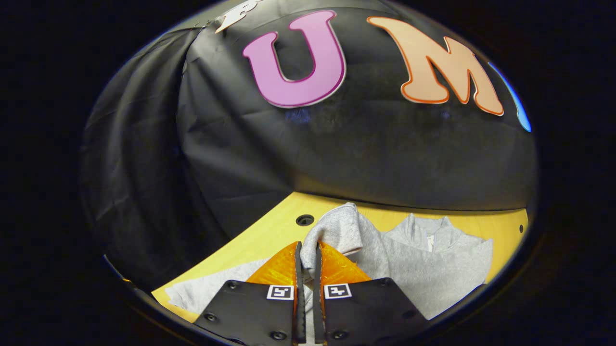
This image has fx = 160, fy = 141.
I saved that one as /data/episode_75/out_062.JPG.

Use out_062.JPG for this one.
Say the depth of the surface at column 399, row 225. ~315 mm
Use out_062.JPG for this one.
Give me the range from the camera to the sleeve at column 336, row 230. ~158 mm
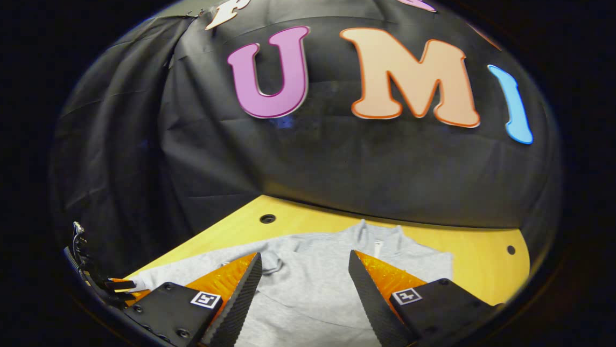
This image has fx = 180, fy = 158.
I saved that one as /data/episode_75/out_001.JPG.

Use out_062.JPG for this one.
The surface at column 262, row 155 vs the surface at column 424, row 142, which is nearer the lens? the surface at column 424, row 142
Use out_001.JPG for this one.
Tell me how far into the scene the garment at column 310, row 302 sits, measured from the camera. ~230 mm
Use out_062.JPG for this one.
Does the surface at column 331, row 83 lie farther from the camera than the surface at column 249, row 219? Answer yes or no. no
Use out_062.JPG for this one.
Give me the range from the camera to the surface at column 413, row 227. ~291 mm
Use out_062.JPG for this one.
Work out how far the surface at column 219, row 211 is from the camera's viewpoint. ~578 mm
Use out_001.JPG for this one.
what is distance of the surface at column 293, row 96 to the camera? ~421 mm
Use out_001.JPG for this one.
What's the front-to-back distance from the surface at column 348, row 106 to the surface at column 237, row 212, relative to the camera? ~145 mm
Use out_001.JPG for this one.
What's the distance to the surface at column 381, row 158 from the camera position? ~404 mm
